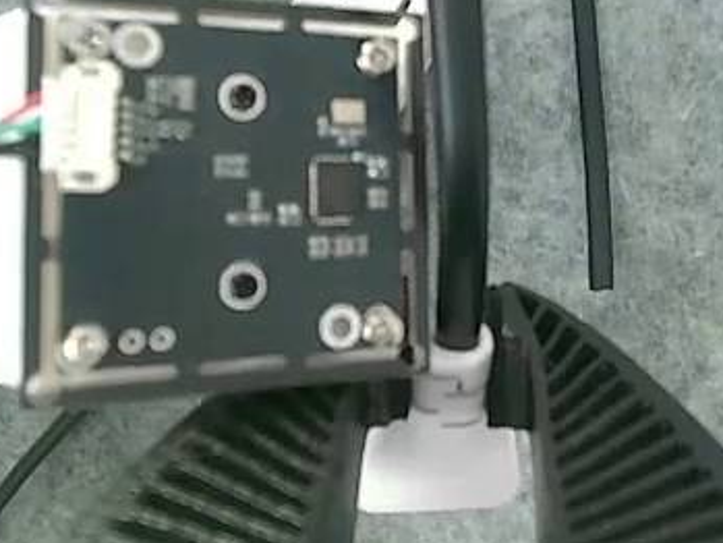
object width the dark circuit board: 1.6 in
